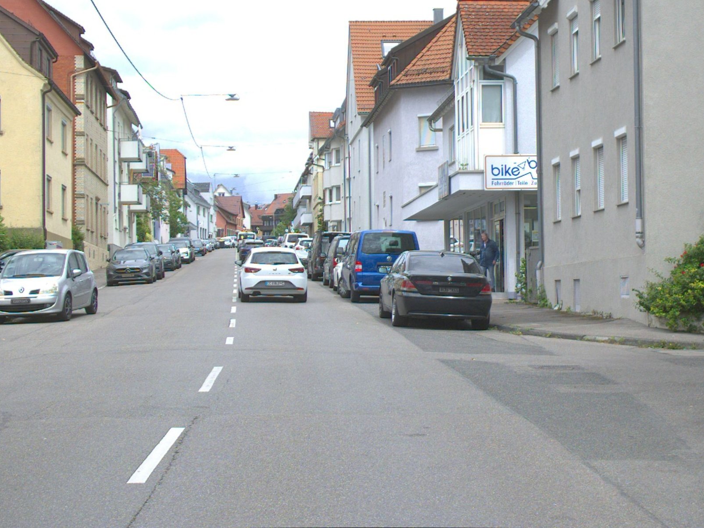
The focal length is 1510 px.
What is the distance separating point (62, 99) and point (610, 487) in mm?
54093

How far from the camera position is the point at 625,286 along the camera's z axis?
28.7 meters

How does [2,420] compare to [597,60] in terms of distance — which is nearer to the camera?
[2,420]

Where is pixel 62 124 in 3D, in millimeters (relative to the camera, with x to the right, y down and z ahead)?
(-12068, -5775, 63007)

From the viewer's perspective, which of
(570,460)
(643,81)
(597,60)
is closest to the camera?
(570,460)

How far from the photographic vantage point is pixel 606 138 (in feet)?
98.9

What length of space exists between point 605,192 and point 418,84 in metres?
34.4

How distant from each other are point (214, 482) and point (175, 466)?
756 mm

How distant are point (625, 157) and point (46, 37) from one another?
1518 inches

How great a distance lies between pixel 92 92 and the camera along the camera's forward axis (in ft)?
248

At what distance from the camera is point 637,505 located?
9.07 metres

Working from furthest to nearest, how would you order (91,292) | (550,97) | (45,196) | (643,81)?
1. (45,196)
2. (550,97)
3. (91,292)
4. (643,81)

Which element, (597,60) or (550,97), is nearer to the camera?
(597,60)

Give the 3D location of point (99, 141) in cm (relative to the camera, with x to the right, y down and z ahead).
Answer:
(-1270, -612, 7587)

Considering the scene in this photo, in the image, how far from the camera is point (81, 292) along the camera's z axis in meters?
32.7

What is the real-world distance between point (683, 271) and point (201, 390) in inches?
498

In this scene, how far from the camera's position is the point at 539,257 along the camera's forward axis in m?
38.1

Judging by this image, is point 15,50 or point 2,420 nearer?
point 2,420

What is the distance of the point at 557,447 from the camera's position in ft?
38.4

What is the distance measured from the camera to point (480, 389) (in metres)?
16.3

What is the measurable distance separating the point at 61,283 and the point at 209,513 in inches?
959

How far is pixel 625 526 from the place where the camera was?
844 centimetres

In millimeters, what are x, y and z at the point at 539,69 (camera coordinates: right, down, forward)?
(5166, -5321, 41379)
